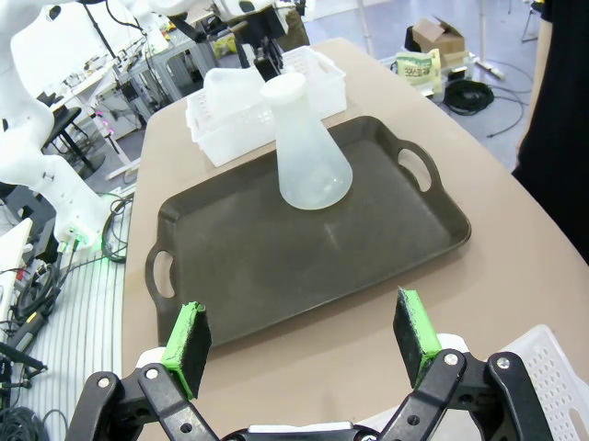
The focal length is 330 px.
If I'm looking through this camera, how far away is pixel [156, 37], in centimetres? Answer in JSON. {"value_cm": 202.1}
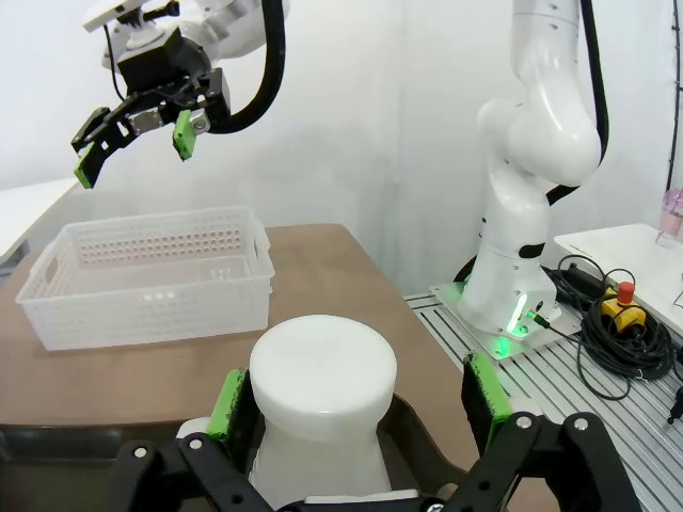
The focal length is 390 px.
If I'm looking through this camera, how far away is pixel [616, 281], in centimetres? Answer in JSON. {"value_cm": 74.5}
